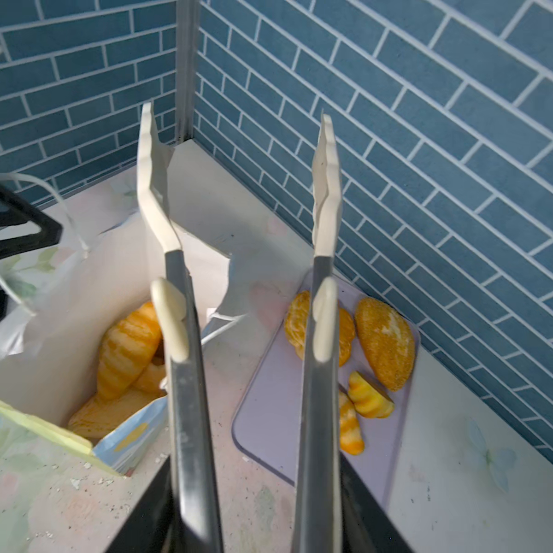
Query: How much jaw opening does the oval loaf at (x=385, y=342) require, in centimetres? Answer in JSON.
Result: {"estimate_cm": 9.0}
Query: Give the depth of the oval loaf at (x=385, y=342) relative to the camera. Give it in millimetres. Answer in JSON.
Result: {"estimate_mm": 560}
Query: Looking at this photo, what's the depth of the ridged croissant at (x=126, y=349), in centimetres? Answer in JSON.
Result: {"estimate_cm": 38.7}
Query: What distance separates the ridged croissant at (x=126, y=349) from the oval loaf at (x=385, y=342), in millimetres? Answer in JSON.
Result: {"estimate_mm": 432}
